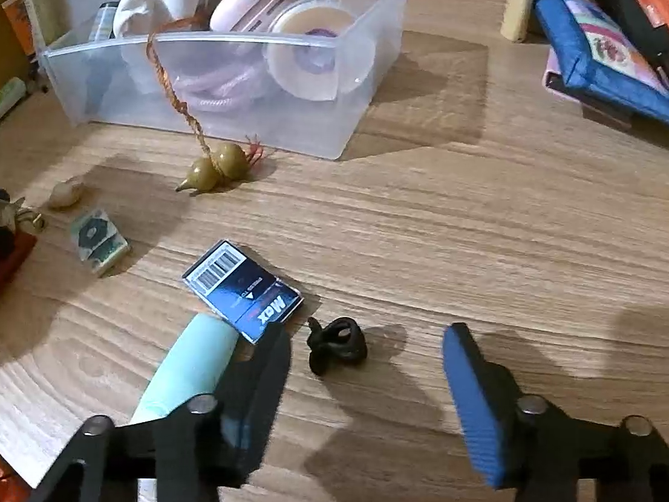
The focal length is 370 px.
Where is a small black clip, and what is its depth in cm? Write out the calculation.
Location: (341, 342)
Edge pixels: (309, 347), (365, 341)
Span in pixels = sqrt((365 - 309)**2 + (347 - 341)**2) = 56 px
Real span ~ 2.0 cm
Depth = focal length * real span / span in pixels = 370 * 2.0 / 56 = 13.2 cm
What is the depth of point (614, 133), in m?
0.230
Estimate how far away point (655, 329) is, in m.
0.135
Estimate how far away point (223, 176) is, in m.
0.186
